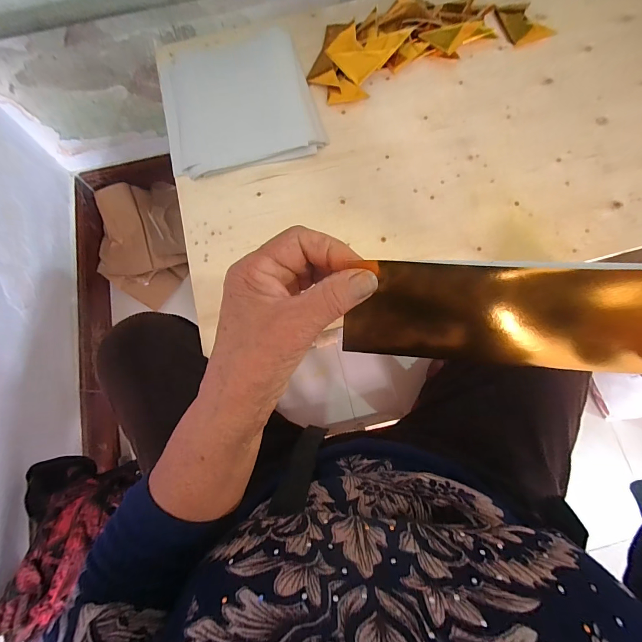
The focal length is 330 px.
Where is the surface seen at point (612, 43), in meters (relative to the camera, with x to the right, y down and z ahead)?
(0.531, -0.505, 0.596)

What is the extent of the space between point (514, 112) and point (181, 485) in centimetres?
71.4

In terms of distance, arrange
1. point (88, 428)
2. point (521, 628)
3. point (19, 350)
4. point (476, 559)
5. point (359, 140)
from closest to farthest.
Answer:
point (521, 628)
point (476, 559)
point (359, 140)
point (19, 350)
point (88, 428)

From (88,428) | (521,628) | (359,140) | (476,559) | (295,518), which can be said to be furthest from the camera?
(88,428)

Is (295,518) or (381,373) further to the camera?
(381,373)

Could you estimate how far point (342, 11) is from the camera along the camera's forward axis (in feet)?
2.081

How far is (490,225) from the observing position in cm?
49.7

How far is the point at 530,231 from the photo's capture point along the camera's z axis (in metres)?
0.496

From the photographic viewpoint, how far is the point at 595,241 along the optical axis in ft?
1.590

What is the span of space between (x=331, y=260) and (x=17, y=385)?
2.388 feet

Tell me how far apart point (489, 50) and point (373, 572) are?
0.804 meters

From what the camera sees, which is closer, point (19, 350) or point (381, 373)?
point (19, 350)

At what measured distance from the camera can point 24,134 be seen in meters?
0.793

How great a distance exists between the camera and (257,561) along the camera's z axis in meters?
0.195

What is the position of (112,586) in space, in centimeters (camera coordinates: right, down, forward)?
(-13.9, 17.7, 21.8)

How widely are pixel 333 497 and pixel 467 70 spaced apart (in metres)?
0.716

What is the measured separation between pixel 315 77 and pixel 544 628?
731 mm

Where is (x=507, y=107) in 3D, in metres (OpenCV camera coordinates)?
(0.320, -0.366, 0.562)

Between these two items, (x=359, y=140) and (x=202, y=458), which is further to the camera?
(x=359, y=140)

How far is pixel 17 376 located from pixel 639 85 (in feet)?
4.141

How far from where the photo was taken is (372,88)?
0.583 meters

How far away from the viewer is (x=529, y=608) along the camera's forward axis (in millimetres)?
172

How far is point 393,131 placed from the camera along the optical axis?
55.5cm
